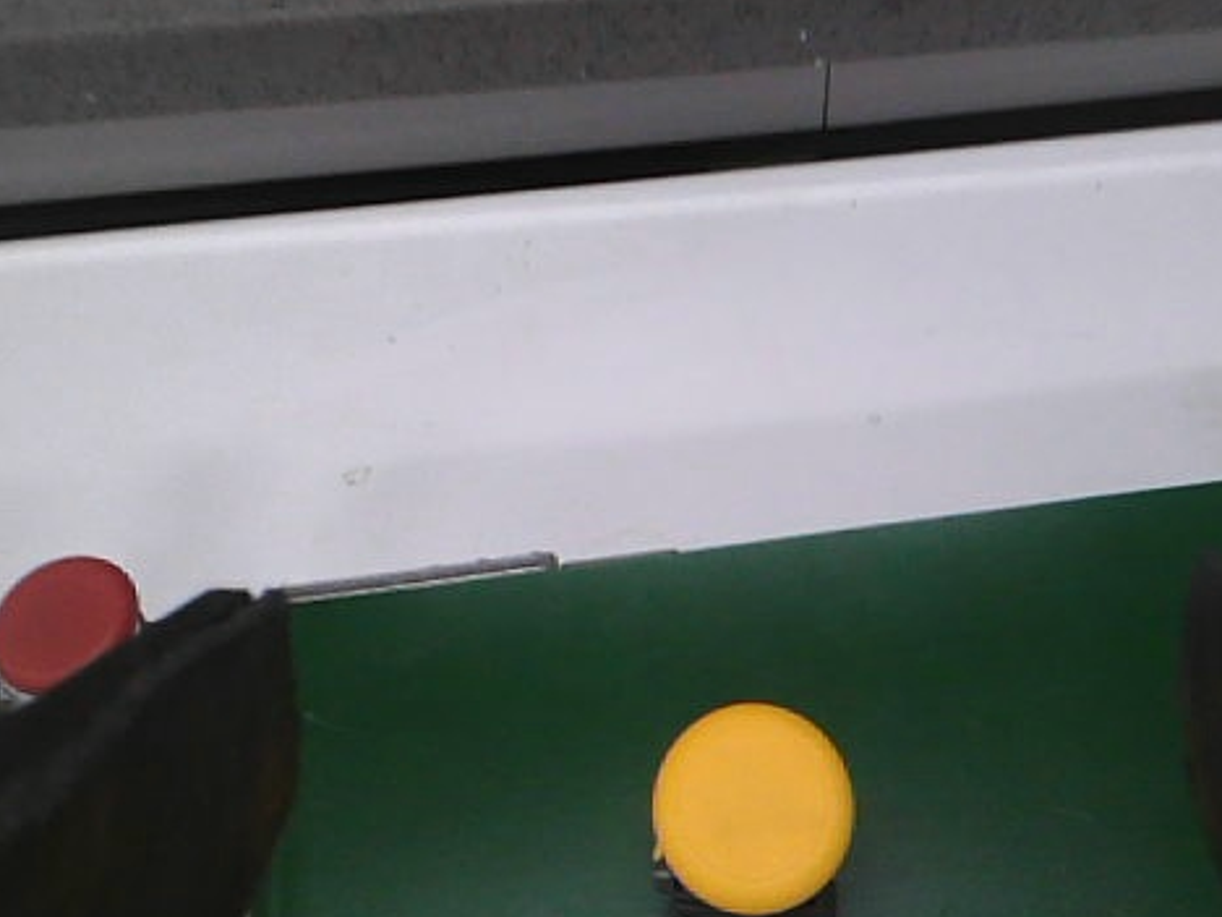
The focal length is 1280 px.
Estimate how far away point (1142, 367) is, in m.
0.45
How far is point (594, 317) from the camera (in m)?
0.47
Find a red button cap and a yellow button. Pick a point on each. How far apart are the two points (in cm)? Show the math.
Red button cap: at (66, 620), depth: about 33.3 cm
Yellow button: at (755, 805), depth: about 24.9 cm
Offset in the image plane: about 17.8 cm
Depth offset = 33.3 - 24.9 = 8.4 cm
Distance = sqrt(offset in the image plane^2 + depth offset^2) = sqrt(17.8^2 + 8.4^2) = 19.7 cm
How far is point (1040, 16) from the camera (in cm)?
45.3
